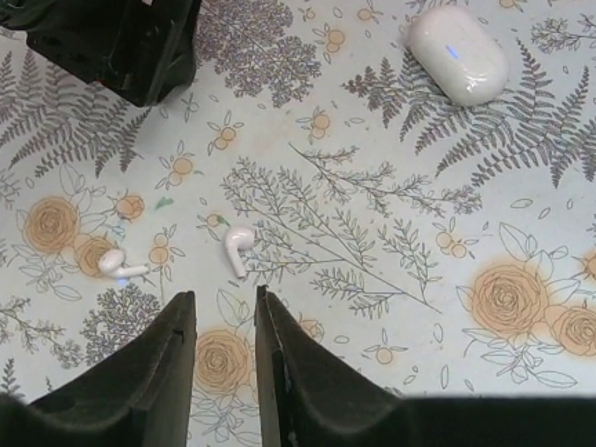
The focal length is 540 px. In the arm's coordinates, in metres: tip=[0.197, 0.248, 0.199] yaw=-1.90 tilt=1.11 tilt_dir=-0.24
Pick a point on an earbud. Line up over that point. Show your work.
Earbud: pixel (239, 239)
Spot straight below the gripper: (286, 334)
Offset right in the picture ~ -0.027 m
Offset up in the picture ~ 0.057 m
Picture right, in the arm's axes = (cos(yaw), sin(yaw)) = (cos(-1.90), sin(-1.90)) = (-0.323, -0.946)
Picture up, in the arm's axes = (-sin(yaw), cos(yaw)) = (0.946, -0.323)
Move = offset right * picture right + offset up * picture up = -0.027 * (-0.323, -0.946) + 0.057 * (0.946, -0.323) = (0.063, 0.007) m
Goal = tip + move = (0.197, 0.248) + (0.063, 0.007) = (0.260, 0.255) m
Length of the move = sqrt(0.063**2 + 0.007**2) = 0.063 m
Lined up already (within 0.02 m)? 0.063 >= 0.02, so no
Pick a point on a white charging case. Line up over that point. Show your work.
White charging case: pixel (447, 42)
Spot straight below the gripper: (286, 334)
Offset right in the picture ~ 0.102 m
Offset up in the picture ~ 0.168 m
Picture right, in the arm's axes = (cos(yaw), sin(yaw)) = (cos(-1.90), sin(-1.90)) = (-0.323, -0.946)
Picture up, in the arm's axes = (-sin(yaw), cos(yaw)) = (0.946, -0.323)
Move = offset right * picture right + offset up * picture up = 0.102 * (-0.323, -0.946) + 0.168 * (0.946, -0.323) = (0.126, -0.151) m
Goal = tip + move = (0.197, 0.248) + (0.126, -0.151) = (0.323, 0.097) m
Length of the move = sqrt(0.126**2 + (-0.151)**2) = 0.197 m
Lined up already (within 0.02 m)? 0.197 >= 0.02, so no
